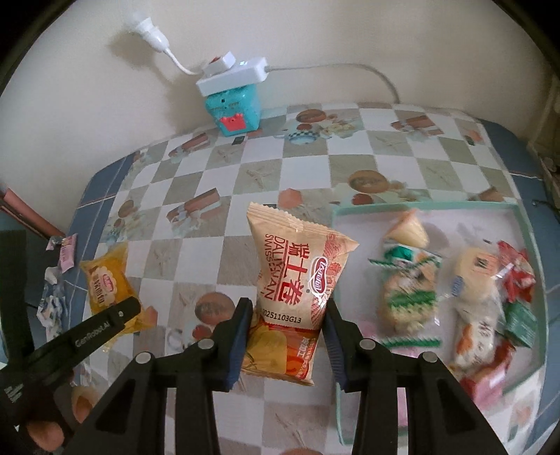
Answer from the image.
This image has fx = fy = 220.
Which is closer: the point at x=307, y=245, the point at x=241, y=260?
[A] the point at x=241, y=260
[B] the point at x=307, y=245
[B]
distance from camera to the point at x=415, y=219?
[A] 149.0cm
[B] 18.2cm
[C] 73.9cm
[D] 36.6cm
[B]
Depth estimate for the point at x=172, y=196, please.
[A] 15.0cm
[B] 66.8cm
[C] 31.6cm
[C]
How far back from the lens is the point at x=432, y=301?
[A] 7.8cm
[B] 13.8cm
[B]
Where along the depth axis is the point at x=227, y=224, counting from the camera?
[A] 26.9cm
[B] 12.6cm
[A]
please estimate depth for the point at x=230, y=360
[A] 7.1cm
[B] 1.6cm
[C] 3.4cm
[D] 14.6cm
[A]
